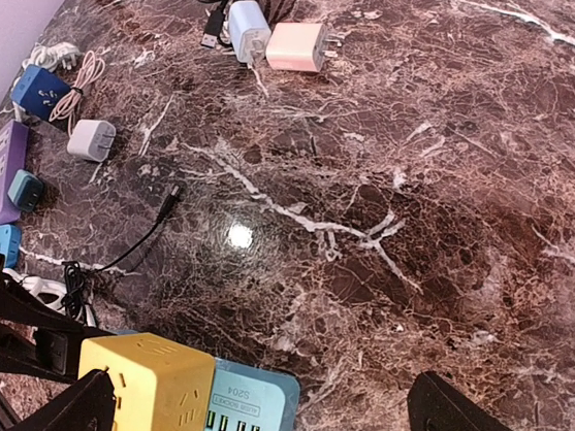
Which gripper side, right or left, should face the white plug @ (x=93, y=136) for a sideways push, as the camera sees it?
left
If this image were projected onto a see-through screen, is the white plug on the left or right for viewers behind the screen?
right
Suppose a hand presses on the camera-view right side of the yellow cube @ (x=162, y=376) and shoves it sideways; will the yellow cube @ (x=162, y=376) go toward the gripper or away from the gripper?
away from the gripper
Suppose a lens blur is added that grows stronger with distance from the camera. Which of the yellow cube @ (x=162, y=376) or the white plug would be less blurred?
the yellow cube
